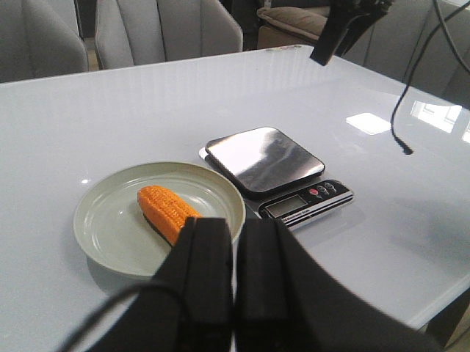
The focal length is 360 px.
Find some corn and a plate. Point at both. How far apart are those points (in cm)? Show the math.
Corn: at (167, 212), depth ≈ 40.6 cm
Plate: at (114, 235), depth ≈ 41.9 cm
Gap in the image plane ≈ 6.9 cm
Depth gap = 41.9 - 40.6 = 1.3 cm
Straight-line distance = sqrt(gap in the image plane^2 + depth gap^2) = sqrt(6.9^2 + 1.3^2) = 7.0 cm
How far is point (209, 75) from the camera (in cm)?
90.0
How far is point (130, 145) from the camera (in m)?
0.60
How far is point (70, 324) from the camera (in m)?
0.34
